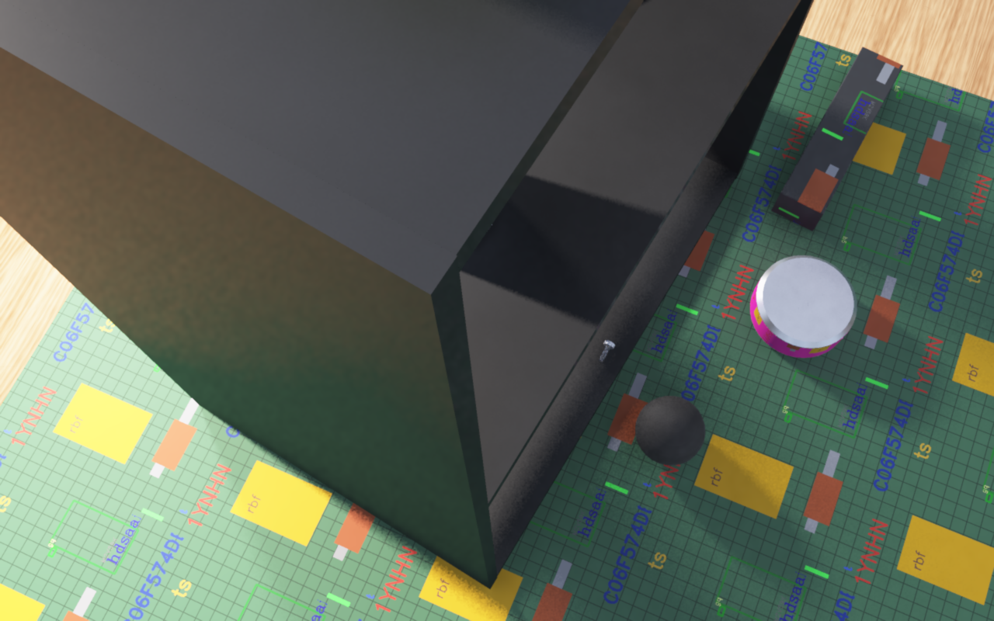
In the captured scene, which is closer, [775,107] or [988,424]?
[988,424]

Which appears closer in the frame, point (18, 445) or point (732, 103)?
point (732, 103)

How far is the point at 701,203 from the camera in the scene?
944mm

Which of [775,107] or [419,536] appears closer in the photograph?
[419,536]

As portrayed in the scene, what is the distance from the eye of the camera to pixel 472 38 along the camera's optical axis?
0.844 ft

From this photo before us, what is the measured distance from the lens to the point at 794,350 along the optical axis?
884mm

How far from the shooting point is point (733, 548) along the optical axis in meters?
0.846

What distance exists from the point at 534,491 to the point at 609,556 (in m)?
0.079

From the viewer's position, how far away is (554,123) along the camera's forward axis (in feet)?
0.838

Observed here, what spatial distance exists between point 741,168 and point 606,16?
2.364ft

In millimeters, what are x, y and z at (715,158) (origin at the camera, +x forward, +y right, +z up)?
(953, 200, 139)

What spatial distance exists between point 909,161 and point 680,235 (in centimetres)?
23.3

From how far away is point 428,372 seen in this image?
300 mm

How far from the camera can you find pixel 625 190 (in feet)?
1.954

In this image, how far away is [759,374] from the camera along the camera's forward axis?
35.34 inches

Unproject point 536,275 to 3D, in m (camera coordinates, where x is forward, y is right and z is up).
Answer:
(0.578, 0.022, 0.019)

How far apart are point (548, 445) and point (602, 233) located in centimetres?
32.1
